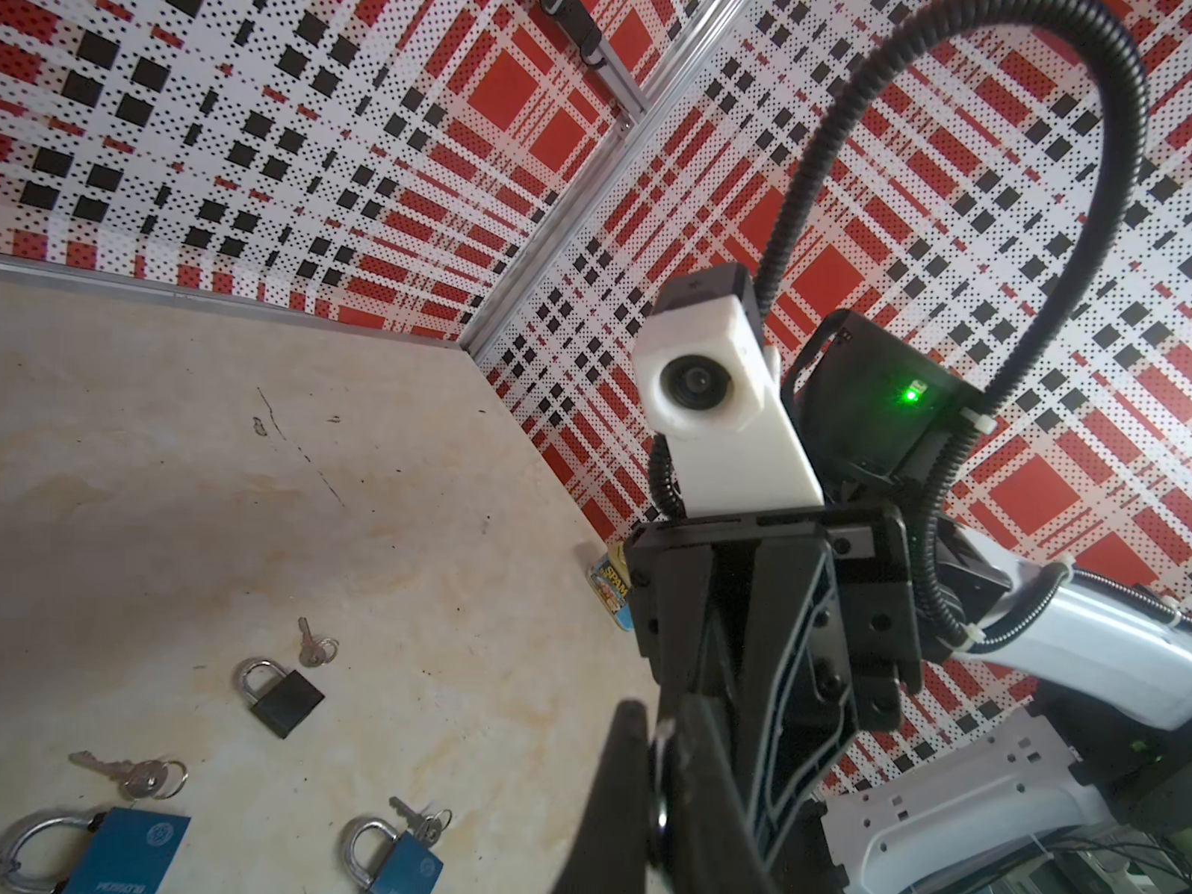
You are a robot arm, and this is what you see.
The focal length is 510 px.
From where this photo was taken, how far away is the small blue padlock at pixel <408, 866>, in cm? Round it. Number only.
32
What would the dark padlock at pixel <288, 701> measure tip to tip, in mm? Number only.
54
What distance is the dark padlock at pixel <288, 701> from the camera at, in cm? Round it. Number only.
34
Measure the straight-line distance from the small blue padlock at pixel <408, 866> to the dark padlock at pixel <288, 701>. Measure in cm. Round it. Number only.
13
